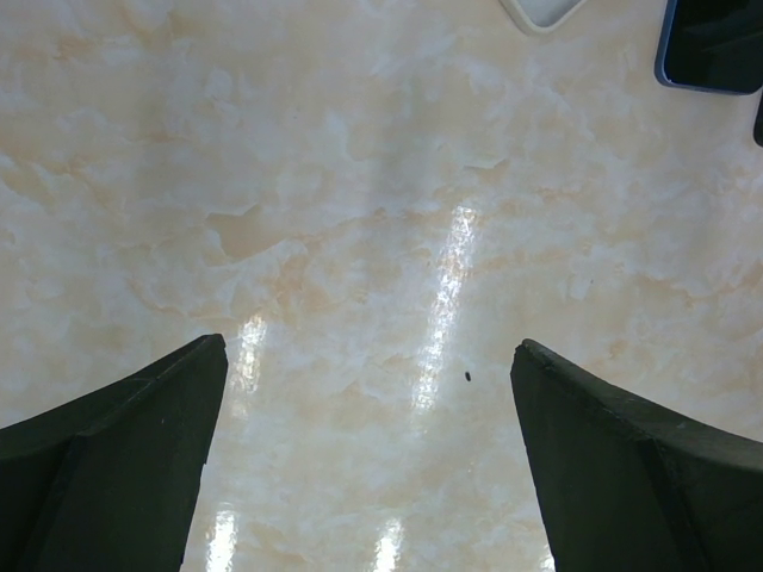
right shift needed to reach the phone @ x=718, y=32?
yes
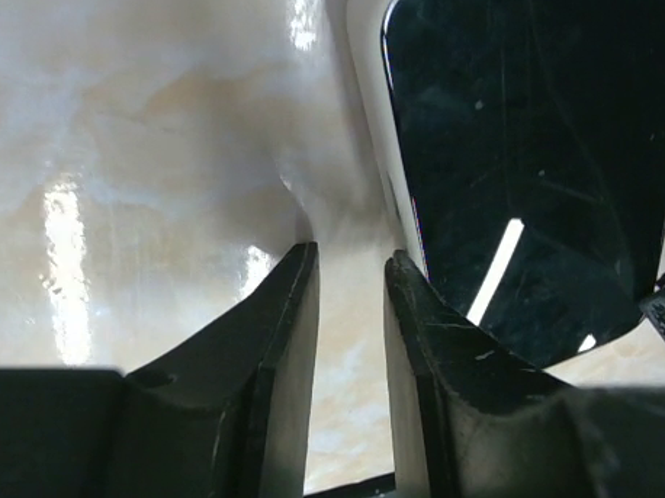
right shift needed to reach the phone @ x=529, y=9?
yes
